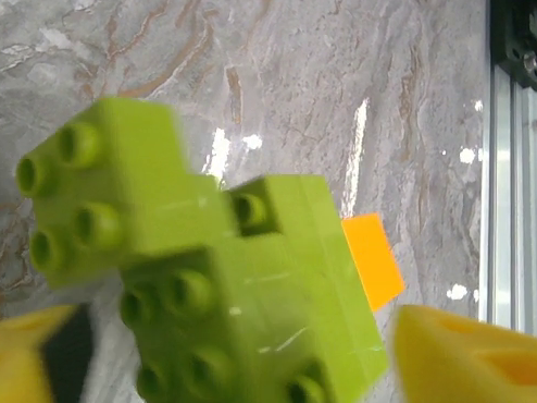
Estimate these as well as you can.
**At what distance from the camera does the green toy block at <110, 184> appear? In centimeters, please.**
8.0

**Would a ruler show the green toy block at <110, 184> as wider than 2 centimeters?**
yes

